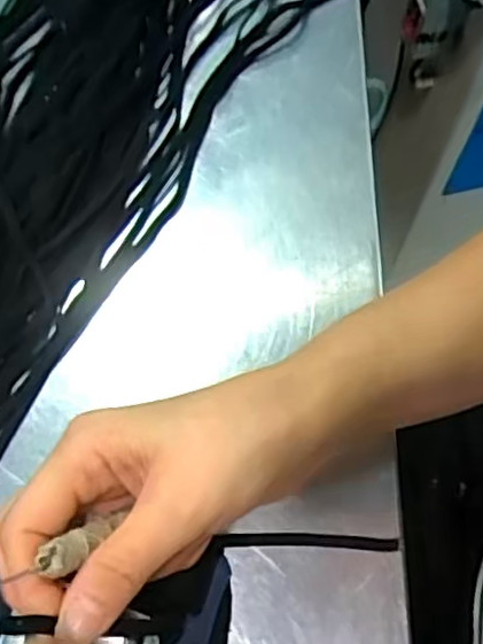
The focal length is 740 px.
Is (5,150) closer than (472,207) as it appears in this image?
Yes

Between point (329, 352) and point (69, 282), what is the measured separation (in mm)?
172

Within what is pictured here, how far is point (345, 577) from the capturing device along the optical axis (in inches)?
15.47

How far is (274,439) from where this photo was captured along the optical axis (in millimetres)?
250

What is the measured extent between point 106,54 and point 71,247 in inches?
4.78

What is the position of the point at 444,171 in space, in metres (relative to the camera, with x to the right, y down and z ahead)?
(0.244, -0.176, 0.926)

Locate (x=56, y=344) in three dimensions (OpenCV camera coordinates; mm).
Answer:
(-96, 13, 382)

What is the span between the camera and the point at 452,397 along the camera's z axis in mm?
311

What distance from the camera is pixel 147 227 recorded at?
0.413 metres

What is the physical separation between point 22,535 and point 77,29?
32.4 cm

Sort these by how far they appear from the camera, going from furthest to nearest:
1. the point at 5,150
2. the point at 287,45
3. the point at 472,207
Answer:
the point at 472,207
the point at 287,45
the point at 5,150

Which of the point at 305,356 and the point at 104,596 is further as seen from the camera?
the point at 305,356

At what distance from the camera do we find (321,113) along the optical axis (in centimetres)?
45.0

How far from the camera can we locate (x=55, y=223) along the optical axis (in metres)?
0.395

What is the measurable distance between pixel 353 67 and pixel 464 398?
0.780 ft

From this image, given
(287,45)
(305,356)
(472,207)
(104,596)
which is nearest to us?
(104,596)

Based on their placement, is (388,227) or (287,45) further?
(388,227)

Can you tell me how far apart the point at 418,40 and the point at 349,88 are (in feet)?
1.177

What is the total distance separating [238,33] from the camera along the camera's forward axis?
0.463 metres

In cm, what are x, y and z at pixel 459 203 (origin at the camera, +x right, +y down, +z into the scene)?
(27.4, -14.3, 96.5)

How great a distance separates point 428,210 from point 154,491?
2.620 ft

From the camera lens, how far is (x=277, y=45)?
461 mm

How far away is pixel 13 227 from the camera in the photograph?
0.393 metres
